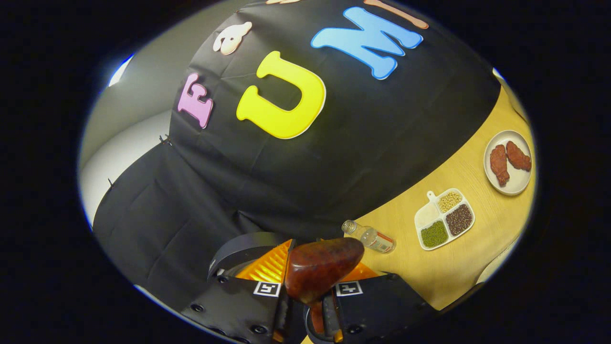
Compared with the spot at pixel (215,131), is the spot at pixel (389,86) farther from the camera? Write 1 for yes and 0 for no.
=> 0
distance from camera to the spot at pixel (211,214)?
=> about 75 cm
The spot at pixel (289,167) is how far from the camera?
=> about 59 cm
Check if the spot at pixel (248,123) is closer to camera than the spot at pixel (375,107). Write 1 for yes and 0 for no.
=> 0
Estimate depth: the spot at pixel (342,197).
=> about 61 cm
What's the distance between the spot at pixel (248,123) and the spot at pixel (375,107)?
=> about 46 cm
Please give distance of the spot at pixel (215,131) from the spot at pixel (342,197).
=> about 66 cm
